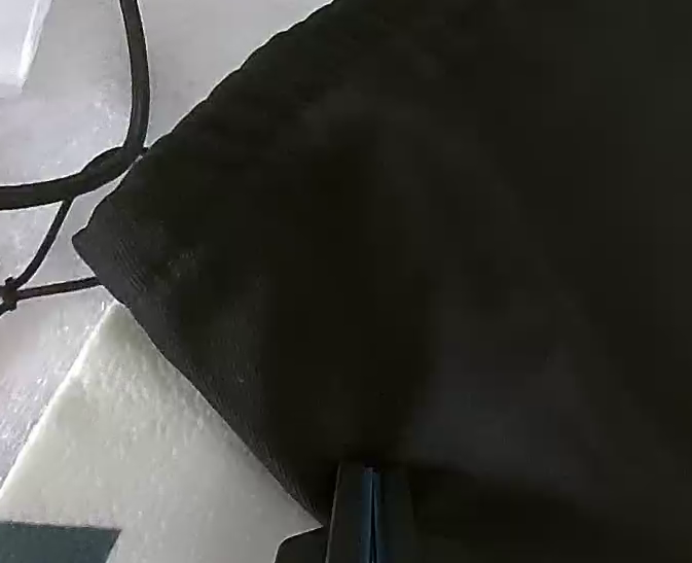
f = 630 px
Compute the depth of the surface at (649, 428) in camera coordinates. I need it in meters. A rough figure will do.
The surface at (649, 428) has a depth from the camera of 0.14 m.
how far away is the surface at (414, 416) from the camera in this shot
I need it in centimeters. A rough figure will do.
The surface at (414, 416) has a depth from the camera of 13 cm.
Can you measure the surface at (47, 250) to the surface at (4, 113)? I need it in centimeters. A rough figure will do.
The estimated distance from the surface at (4, 113) to the surface at (47, 250) is 5 cm.
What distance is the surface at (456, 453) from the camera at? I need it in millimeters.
The surface at (456, 453) sits 128 mm from the camera.
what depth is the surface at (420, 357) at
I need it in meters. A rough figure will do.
The depth of the surface at (420, 357) is 0.13 m.
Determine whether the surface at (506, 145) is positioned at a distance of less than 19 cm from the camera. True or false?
True
